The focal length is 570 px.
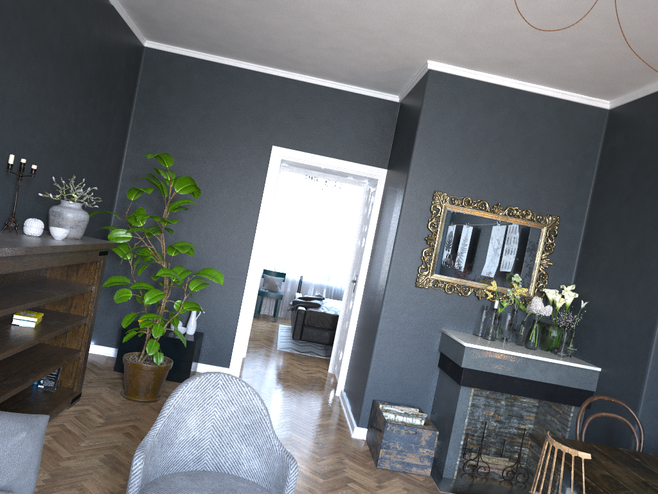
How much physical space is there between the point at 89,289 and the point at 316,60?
267 cm

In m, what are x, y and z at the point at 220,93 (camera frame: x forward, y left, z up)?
(5.45, 1.04, 1.55)

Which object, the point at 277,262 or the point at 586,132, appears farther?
the point at 277,262

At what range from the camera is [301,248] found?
10.1 m

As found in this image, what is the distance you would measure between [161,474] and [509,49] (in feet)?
11.1

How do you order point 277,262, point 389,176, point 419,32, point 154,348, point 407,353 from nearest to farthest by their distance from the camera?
point 419,32
point 154,348
point 407,353
point 389,176
point 277,262

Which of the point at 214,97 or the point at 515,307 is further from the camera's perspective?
the point at 214,97

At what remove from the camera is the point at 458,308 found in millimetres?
4542

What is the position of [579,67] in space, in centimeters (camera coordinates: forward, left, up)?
(396, -174, 131)

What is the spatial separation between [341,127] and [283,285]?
4.98 meters

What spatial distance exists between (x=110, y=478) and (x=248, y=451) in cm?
108

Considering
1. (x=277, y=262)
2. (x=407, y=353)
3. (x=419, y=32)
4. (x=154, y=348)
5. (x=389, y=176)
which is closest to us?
(x=419, y=32)

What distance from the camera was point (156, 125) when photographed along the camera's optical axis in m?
5.42

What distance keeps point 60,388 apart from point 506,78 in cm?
404

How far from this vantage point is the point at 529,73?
4.26 metres

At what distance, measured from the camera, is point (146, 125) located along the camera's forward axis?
5.41 meters

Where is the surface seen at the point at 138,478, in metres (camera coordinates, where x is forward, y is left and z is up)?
(2.08, 0.70, -0.81)

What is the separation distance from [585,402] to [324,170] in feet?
12.6

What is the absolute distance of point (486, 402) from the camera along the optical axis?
454 centimetres

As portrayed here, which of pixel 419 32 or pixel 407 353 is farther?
pixel 407 353

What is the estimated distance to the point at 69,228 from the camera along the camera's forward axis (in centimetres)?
361

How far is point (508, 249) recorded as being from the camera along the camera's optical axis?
14.9ft

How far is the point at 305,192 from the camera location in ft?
33.0
